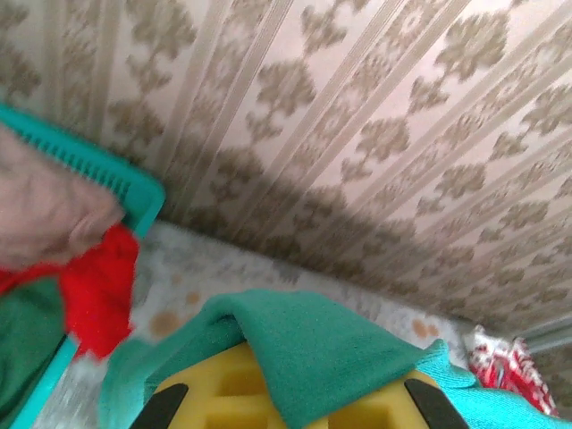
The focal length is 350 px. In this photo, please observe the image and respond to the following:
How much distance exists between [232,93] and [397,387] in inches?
15.25

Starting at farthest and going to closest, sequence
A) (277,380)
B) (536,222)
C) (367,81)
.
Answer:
(536,222) → (367,81) → (277,380)

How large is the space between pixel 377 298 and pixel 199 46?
553 millimetres

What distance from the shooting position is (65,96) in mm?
410

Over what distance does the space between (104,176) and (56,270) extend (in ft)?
0.560

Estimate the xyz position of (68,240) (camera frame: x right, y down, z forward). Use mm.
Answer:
(-252, 29, 394)

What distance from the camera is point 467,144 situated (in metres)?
0.438

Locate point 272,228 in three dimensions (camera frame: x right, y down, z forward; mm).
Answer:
(-28, 22, 587)

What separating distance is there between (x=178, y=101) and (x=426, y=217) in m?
0.400

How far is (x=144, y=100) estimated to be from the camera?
0.411 metres

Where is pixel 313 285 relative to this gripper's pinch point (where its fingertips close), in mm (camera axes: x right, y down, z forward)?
(42, 94, 542)

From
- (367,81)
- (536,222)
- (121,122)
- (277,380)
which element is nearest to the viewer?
(277,380)

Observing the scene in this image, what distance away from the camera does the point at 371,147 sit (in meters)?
0.449

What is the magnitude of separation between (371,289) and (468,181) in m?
0.318

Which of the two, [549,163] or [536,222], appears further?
[536,222]

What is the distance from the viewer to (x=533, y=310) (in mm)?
774

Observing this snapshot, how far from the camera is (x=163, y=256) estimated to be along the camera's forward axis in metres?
0.524

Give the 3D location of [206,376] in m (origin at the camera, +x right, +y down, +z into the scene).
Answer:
(-0.016, 0.031, 0.066)

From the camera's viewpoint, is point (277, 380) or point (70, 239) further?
point (70, 239)

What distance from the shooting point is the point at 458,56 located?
0.355 meters

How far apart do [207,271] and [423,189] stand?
1.142 ft

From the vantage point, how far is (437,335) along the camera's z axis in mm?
723

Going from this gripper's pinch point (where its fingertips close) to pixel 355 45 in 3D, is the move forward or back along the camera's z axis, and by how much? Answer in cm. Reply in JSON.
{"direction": "forward", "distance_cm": 25.7}

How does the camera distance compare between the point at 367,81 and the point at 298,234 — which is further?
the point at 298,234

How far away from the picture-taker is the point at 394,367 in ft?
0.219

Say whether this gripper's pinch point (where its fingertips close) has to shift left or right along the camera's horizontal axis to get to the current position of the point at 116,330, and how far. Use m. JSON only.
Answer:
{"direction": "left", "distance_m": 0.168}

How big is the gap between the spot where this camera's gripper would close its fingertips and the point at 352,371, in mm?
28
